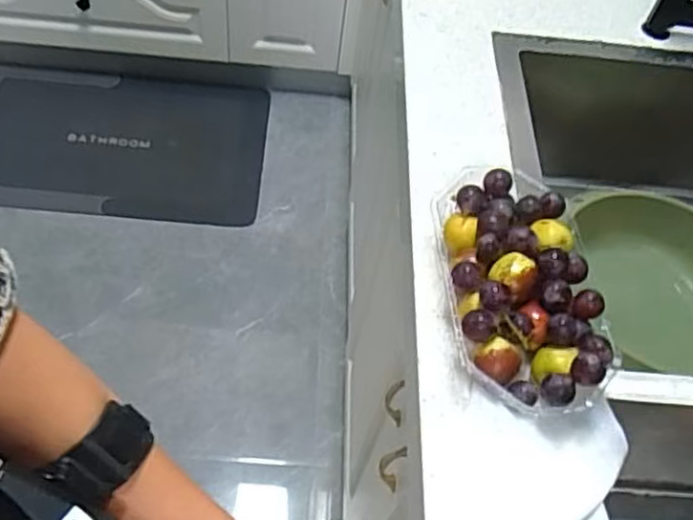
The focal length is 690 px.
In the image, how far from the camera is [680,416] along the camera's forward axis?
0.551 meters

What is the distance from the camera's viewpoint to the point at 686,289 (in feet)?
2.664

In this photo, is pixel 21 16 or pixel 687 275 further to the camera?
pixel 21 16

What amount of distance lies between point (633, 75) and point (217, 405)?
3.200ft

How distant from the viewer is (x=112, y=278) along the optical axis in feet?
4.932

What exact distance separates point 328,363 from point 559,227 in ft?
3.200

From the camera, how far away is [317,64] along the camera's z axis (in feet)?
5.799

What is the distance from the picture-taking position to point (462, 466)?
0.478m

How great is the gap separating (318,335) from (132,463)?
1122 millimetres

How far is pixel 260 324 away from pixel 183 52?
74.4 centimetres

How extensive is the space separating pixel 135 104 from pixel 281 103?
1.254ft

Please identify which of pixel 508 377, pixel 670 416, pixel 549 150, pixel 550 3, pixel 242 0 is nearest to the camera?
pixel 508 377

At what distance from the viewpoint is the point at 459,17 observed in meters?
0.760

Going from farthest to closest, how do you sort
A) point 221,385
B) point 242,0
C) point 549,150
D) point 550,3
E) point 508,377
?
point 242,0 > point 221,385 > point 549,150 > point 550,3 > point 508,377

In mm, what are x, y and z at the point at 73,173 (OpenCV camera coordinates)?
(-664, -210, 1654)

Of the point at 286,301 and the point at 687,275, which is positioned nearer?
the point at 687,275

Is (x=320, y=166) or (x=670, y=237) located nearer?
(x=670, y=237)

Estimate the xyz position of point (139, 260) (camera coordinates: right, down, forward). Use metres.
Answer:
(-0.467, 0.001, 1.539)

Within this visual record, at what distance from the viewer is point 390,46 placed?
1703 millimetres

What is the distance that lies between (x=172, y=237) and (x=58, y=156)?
0.381m

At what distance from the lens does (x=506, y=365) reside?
0.495 m

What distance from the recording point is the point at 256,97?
5.940ft

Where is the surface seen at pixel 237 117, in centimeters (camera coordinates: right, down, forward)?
(-28.5, -37.2, 179.2)
